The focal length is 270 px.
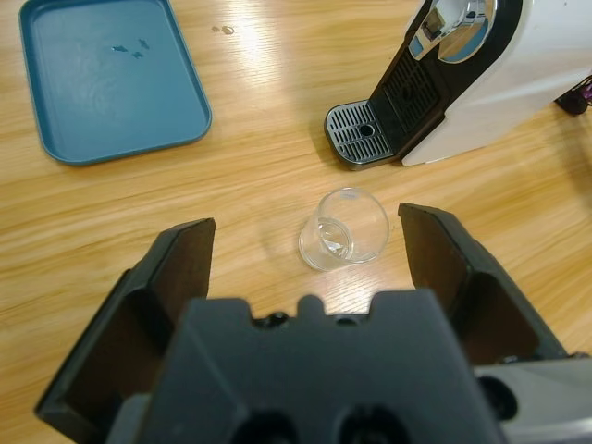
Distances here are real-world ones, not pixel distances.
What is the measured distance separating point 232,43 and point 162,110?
0.140 metres

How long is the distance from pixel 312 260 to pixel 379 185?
0.145m

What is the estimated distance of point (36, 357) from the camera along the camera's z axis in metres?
0.233

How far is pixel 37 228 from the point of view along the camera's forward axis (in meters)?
0.258

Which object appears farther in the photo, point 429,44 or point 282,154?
point 282,154

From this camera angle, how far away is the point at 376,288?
1.064ft

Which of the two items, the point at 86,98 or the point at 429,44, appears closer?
the point at 429,44

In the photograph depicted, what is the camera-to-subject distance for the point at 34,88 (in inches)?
11.02

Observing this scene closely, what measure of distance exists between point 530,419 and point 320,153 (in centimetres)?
34.0

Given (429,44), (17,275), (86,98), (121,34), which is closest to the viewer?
(429,44)

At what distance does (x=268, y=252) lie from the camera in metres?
0.305

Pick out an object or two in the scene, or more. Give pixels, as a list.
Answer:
- clear round glass (344, 230)

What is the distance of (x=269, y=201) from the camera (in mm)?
320

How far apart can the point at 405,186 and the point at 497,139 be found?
0.204 metres

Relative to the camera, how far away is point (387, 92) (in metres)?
0.325

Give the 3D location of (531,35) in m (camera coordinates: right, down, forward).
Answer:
(0.168, -0.149, 0.193)

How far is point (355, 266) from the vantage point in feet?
1.066

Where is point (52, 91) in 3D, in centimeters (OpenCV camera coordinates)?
(-27.1, -16.1, 28.9)
